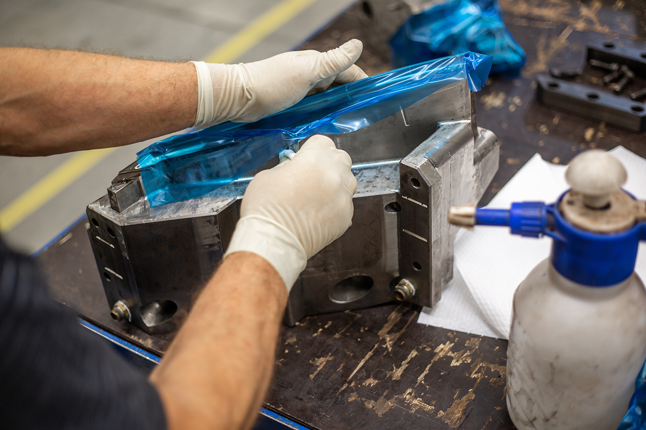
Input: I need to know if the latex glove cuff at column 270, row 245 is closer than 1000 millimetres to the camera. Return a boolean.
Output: True
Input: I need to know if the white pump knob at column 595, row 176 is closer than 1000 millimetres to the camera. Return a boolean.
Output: True
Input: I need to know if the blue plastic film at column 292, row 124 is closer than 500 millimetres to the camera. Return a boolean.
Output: False
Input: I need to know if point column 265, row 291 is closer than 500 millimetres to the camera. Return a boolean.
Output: False
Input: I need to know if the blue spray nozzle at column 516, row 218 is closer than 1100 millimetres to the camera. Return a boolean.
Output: True
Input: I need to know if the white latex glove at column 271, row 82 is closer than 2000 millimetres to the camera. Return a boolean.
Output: True
